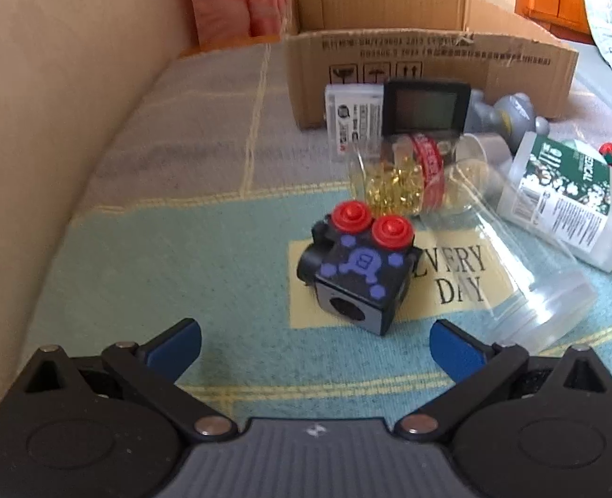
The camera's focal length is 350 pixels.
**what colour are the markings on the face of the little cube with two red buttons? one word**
Purple

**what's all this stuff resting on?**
Teal and grey cloth with yellow stripes

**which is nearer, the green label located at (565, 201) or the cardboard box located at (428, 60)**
The green label.

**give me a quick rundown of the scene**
A small black cube with red buttons sits in front of the gripper's two fingers. Behind it and to the right are a clear jar of golden capsules, an empty clear tube, a white bottle with a green label and a small dark-screened device. An open cardboard box is at the back.

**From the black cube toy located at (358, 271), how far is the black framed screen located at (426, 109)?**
110 millimeters.

